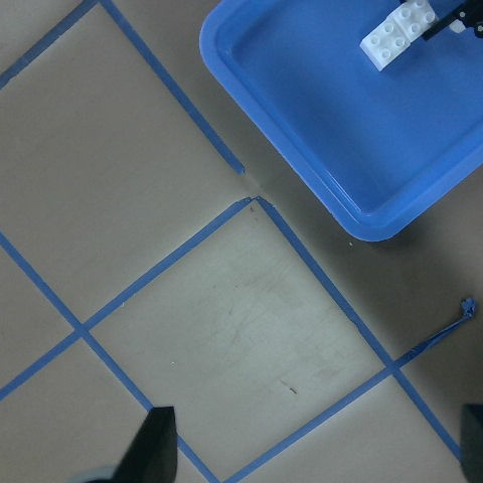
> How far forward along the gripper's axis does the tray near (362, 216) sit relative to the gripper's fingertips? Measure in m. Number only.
0.31
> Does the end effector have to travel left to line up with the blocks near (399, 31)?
no
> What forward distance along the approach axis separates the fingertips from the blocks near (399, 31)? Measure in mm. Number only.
289
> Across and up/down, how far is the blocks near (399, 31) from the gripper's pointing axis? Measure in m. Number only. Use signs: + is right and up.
0.09, 0.22
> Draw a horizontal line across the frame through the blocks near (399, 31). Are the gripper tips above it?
no
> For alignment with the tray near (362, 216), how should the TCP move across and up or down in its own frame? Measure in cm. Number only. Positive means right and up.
7, 5
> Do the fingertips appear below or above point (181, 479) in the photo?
above
